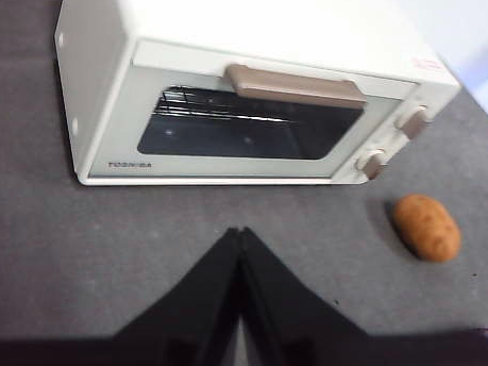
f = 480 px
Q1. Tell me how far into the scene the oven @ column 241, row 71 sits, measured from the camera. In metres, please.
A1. 0.368

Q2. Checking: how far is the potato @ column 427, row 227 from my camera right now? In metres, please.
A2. 0.585

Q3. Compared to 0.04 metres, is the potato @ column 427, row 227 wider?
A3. Yes.

